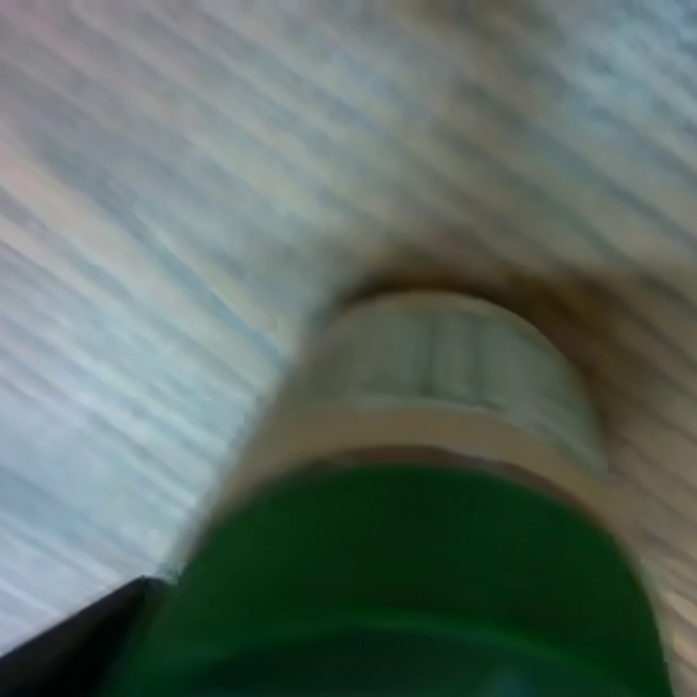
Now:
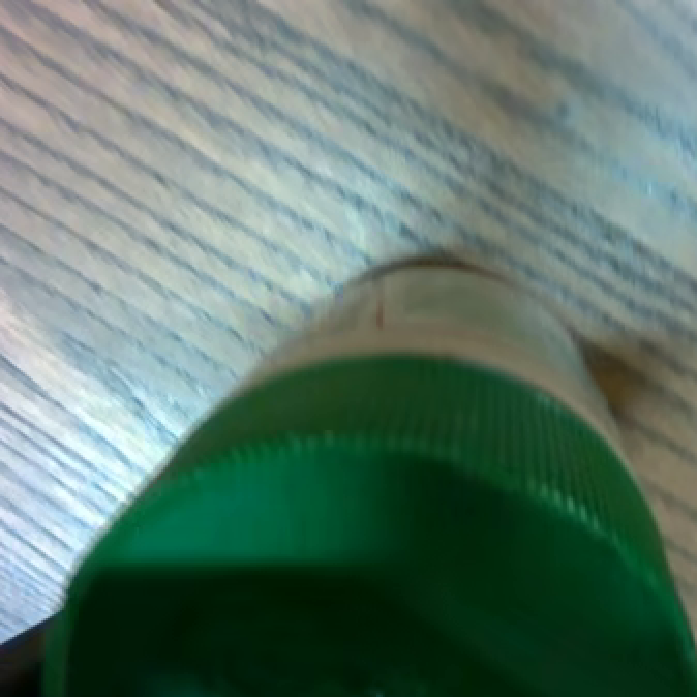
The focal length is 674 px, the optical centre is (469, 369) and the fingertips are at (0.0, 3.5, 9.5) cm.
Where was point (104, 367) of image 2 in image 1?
[99, 180]
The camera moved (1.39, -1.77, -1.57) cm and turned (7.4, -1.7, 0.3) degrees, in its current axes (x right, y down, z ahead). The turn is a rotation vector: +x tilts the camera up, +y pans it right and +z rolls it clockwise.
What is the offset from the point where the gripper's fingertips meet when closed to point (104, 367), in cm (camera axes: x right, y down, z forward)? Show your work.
Same point in image 1: (99, 180)
Lens distortion: small
Corrected for the turn = (99, 180) rotated by (-7.4, 1.7, -0.3) degrees = (133, 275)
Parallax in y = 275 - 367 = -92 px
Pixels from centre = 275 - 369 = -94 px
Depth = (focal length * move down - pixels from centre * move ahead) / parallax = (674 * (-1.77) - (-94) * (-1.57)) / (-92) = (-1192.98 - 147.58) / (-92) = -1340.56 / (-92) = 14.6 cm
Right of the camera = (x - centre x) * depth / focal length = (104 - 469) * 14.6 / 674 = -7.9 cm
Down from the camera = (y - centre y) * depth / focal length = (367 - 369) * 14.6 / 674 = 0.0 cm
Offset = (right, down, depth) - fingertips = (-7.9, 0.0, 14.6) - (0.0, 3.5, 9.5) = (-7.9, -3.5, 5.1) cm
Is that point where the fingertips would close? no
